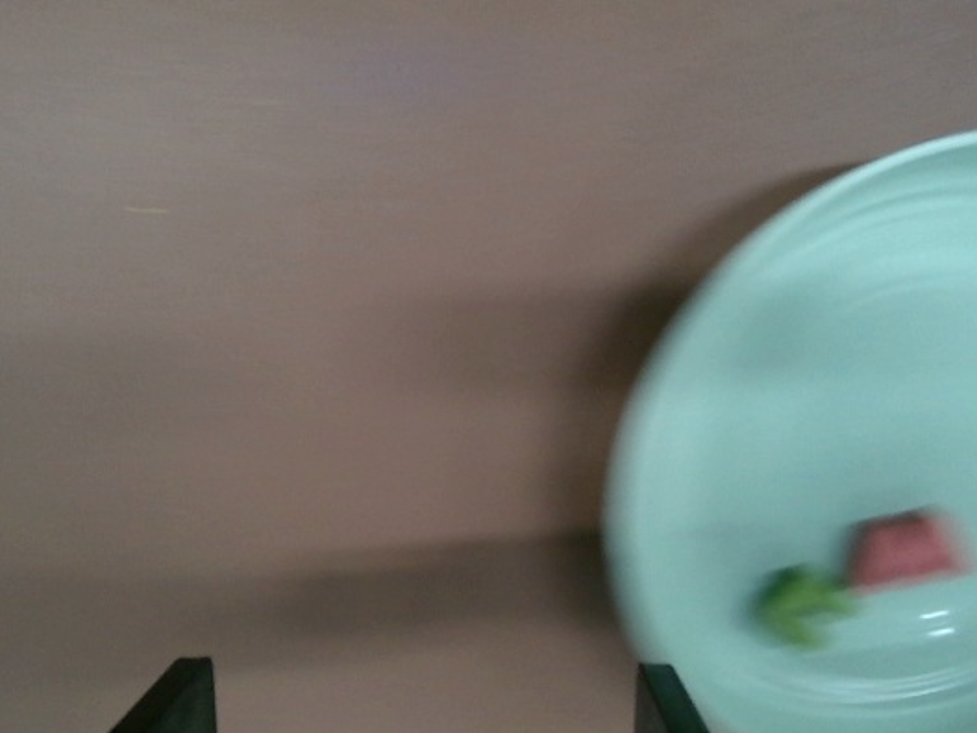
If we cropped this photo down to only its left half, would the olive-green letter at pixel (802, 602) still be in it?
no
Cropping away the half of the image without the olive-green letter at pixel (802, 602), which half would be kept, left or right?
right
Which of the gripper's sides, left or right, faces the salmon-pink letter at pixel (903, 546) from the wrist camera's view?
right
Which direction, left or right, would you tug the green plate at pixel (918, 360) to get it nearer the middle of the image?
left
